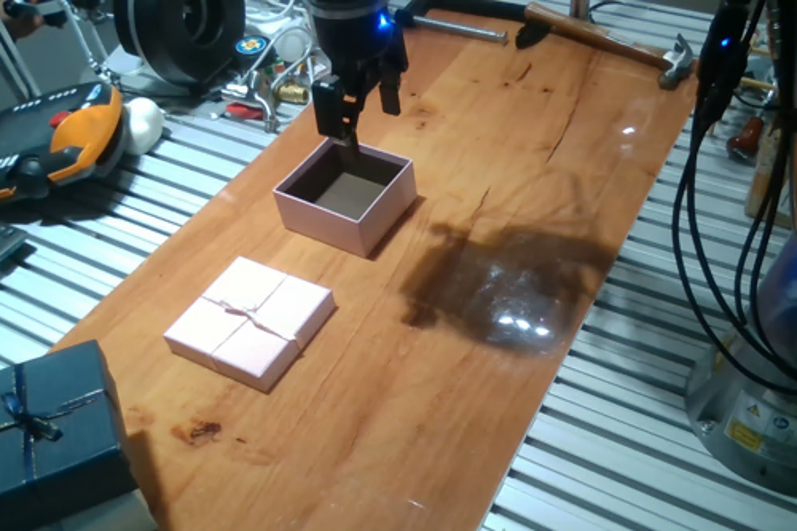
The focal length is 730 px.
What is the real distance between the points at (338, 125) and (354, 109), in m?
0.029
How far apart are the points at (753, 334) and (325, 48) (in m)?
0.502
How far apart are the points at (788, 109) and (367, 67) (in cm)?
43.2
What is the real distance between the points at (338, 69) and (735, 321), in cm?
47.1
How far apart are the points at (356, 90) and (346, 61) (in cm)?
3.9
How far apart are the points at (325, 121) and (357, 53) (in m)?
0.081
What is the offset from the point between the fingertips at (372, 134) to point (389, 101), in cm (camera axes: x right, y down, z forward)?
1.9, -4.1, 1.1
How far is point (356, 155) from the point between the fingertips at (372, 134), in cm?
5.0
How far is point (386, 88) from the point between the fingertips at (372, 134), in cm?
5.6
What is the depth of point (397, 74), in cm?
84.1
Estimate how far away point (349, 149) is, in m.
0.797
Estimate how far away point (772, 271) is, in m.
0.696
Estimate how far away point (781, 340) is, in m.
0.674
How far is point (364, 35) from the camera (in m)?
0.716
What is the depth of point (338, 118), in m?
0.750
